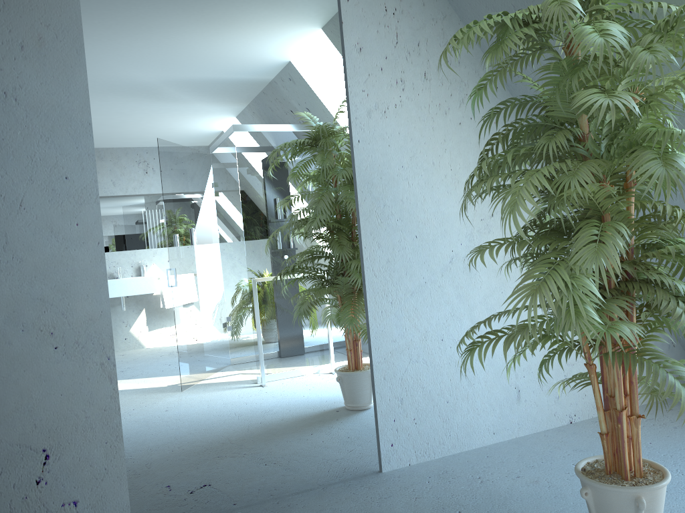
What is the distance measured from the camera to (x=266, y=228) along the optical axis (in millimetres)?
2572

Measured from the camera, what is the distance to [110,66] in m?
2.33

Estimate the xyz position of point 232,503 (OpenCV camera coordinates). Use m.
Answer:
(-0.46, 1.04, 2.50)

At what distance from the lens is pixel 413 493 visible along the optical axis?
8.19 ft

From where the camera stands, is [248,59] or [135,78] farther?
[248,59]

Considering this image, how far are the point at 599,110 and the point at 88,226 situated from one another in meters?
1.85

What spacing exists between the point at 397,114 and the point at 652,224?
50.1 inches

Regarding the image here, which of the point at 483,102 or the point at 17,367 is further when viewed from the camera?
the point at 483,102

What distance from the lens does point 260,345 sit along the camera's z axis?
2.55 m

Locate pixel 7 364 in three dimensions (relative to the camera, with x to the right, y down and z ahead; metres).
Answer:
(-1.23, 0.39, 2.17)

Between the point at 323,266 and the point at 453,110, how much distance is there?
103 centimetres

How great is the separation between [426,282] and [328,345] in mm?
572

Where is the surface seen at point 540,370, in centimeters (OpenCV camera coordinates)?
(67, 38, 200)

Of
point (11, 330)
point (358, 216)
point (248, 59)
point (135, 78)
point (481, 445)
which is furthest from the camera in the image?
point (481, 445)

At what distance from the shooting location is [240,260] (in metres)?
2.52

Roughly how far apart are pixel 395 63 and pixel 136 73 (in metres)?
1.18

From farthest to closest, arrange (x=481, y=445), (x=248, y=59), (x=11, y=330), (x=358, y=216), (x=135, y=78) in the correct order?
(x=481, y=445), (x=358, y=216), (x=248, y=59), (x=135, y=78), (x=11, y=330)

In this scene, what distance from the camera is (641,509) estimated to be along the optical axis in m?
1.79

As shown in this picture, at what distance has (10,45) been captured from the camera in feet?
7.17

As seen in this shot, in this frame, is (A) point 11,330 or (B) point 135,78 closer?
(A) point 11,330

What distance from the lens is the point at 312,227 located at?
2.65m

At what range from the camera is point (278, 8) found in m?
2.61

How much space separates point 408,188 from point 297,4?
3.18ft
